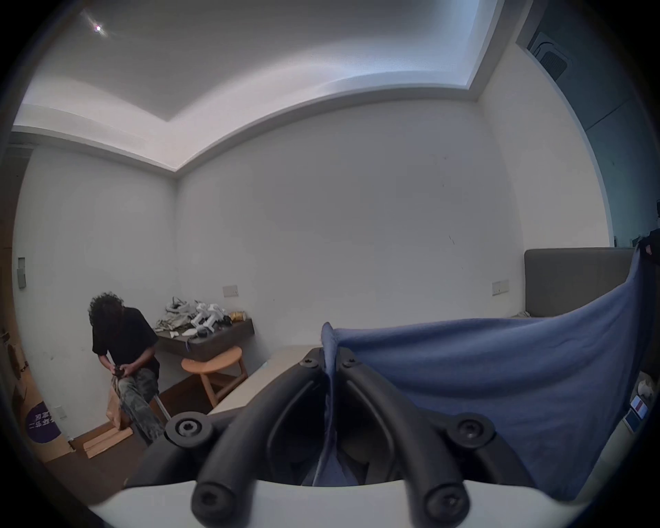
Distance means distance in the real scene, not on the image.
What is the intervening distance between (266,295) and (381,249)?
0.95m

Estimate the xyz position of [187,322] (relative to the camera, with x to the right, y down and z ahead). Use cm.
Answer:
(-118.3, 48.0, 129.8)

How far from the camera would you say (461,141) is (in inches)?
42.99

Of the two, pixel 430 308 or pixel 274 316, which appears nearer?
pixel 430 308

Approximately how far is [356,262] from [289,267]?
1.625ft

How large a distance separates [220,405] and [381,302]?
1161 millimetres

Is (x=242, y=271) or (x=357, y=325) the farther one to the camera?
(x=242, y=271)

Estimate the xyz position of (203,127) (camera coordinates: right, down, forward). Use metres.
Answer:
(-1.395, -1.509, 1.491)

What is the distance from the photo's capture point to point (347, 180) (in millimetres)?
1311

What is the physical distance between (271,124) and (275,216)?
83.8 centimetres

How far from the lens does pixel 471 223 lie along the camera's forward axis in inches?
44.41

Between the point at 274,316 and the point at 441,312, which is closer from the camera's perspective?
the point at 441,312

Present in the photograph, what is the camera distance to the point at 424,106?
1.13 metres

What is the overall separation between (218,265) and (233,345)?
74.2 centimetres

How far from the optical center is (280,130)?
55.53 inches

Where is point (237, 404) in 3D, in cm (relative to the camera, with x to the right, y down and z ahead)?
(-46.0, 68.9, 73.1)

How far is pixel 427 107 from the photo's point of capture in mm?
1124

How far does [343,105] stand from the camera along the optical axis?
49.01 inches

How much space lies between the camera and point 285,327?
4.830 ft

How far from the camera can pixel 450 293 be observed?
3.897 ft

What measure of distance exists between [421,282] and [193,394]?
238.5 centimetres
